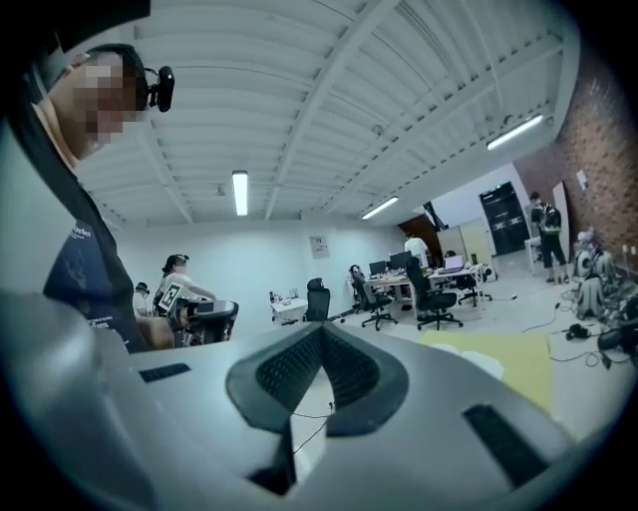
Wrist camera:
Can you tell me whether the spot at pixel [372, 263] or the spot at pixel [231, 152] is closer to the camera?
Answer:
spot at pixel [231, 152]
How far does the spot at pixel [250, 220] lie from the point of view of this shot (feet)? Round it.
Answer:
11
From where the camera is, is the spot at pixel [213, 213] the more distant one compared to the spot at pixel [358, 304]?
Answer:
no
